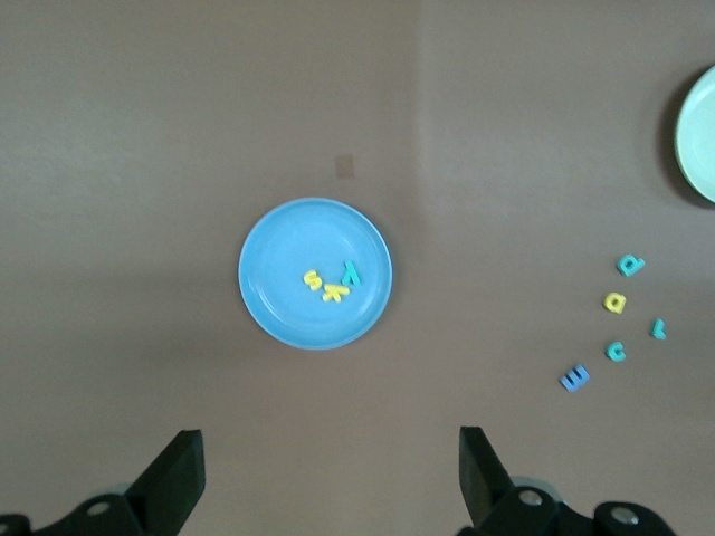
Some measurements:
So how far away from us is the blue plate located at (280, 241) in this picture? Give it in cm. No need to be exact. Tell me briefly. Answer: The blue plate located at (280, 241) has a depth from the camera of 57 cm.
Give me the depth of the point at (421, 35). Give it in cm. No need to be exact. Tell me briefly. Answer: Seen from the camera, the point at (421, 35) lies at a depth of 55 cm.
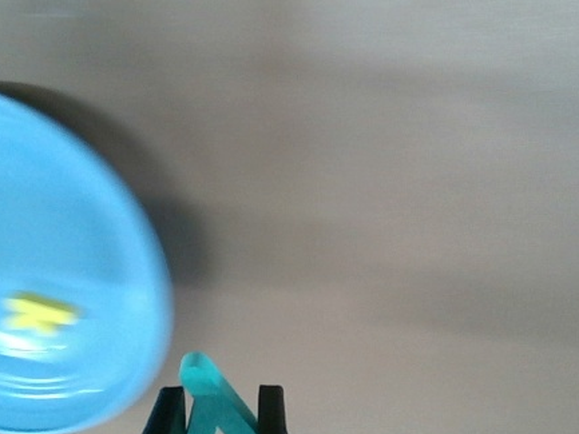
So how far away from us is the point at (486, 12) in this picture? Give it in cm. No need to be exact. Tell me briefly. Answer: The point at (486, 12) has a depth from the camera of 20 cm.
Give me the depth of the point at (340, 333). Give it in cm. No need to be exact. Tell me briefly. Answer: Seen from the camera, the point at (340, 333) lies at a depth of 27 cm.
